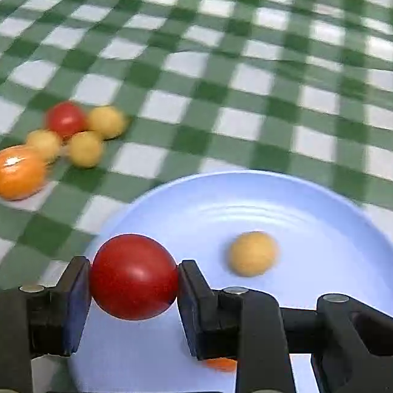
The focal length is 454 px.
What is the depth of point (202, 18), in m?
0.48
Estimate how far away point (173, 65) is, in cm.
42.2
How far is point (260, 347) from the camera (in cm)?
7.3
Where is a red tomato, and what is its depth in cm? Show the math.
Pixel: (132, 275)
Edge pixels: (133, 234), (133, 320)
Size in pixels = 320 - 234 = 86 px
True size ≈ 2.8 cm
Depth = focal length × true size / size in pixels = 454 × 2.8 / 86 = 14.8 cm
